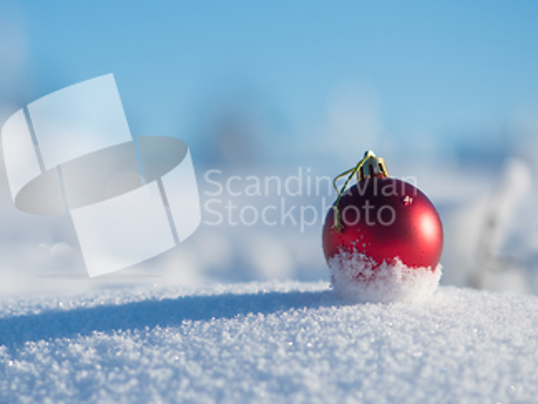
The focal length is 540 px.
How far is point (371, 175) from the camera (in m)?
0.27
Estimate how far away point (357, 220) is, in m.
0.26
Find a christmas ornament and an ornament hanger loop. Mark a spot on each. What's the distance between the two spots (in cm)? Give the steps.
Christmas ornament: at (382, 236), depth: about 25.3 cm
Ornament hanger loop: at (361, 173), depth: about 27.6 cm
Difference in the image plane: about 3.0 cm
Depth difference = 27.6 - 25.3 = 2.3 cm
Straight-line distance = sqrt(difference in the image plane^2 + depth difference^2) = sqrt(3.0^2 + 2.3^2) = 3.8 cm
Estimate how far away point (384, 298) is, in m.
0.26
